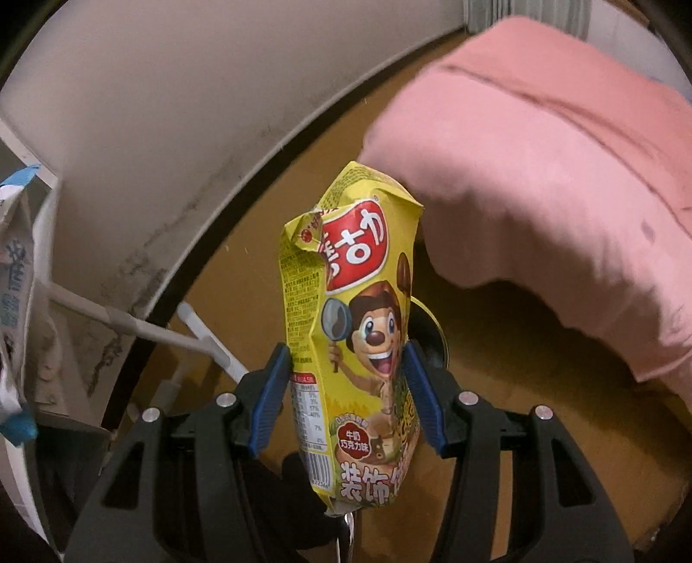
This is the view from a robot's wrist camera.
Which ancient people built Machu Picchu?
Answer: The Inca built Machu Picchu in the 15th century.
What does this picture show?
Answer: A gripper with blue-padded fingers holds a yellow snack package with a cartoon character on it, in a room with a brown floor and a bed with pink bedding.
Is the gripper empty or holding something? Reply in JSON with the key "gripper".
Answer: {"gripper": "holding something"}
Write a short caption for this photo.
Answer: A gripper lifts a bright cartoon snack pack beside a pink bed.
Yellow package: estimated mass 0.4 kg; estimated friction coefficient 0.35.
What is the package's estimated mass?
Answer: 0.4 kg
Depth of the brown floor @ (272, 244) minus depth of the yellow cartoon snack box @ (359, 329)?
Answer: That's about 76.8 centimeters.
